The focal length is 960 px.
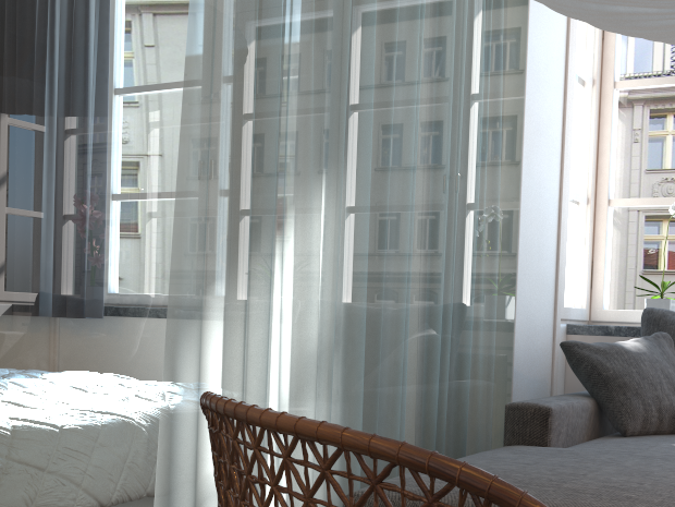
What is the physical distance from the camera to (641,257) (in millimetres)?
60787

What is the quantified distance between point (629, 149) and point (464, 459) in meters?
62.4

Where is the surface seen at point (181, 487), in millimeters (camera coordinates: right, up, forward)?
(-322, -480, 1953)

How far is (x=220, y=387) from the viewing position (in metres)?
2.07

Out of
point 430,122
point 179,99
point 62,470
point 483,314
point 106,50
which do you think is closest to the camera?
point 62,470

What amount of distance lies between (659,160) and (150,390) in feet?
205

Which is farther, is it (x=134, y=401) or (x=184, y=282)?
(x=184, y=282)

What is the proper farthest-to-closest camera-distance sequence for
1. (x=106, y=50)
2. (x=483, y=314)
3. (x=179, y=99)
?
(x=483, y=314), (x=179, y=99), (x=106, y=50)

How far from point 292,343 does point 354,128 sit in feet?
2.02

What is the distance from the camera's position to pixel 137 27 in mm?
1876

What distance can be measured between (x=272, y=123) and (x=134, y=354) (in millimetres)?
675

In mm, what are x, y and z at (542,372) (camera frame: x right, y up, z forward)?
(835, -481, 3864)

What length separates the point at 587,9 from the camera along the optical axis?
212 centimetres

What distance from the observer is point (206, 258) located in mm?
2035

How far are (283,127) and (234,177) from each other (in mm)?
228

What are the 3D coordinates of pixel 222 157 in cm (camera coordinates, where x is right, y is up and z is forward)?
(-24, 20, 209)

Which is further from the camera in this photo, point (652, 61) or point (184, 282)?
point (652, 61)

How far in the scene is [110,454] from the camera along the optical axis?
70.3 inches

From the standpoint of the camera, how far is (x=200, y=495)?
2006mm

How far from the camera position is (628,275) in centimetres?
6121

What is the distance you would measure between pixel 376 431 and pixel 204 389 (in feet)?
2.56

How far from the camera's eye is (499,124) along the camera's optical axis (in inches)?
135

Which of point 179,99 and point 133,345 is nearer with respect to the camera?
point 133,345
